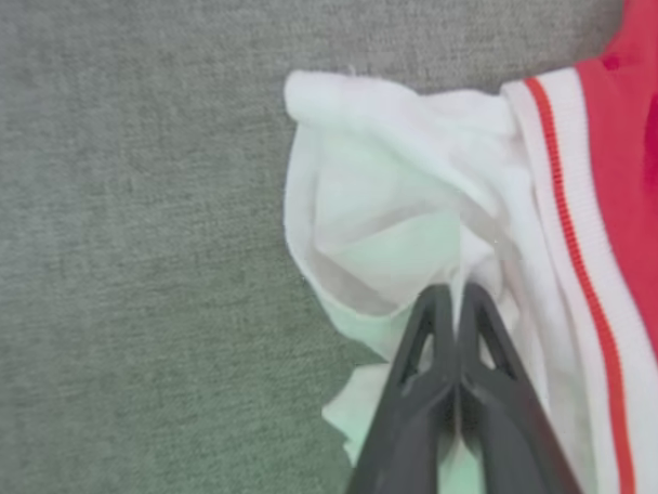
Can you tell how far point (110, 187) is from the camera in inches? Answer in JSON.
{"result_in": 5.1}
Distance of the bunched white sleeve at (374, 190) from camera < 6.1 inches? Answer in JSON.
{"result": true}
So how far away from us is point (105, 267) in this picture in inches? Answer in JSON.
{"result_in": 5.0}
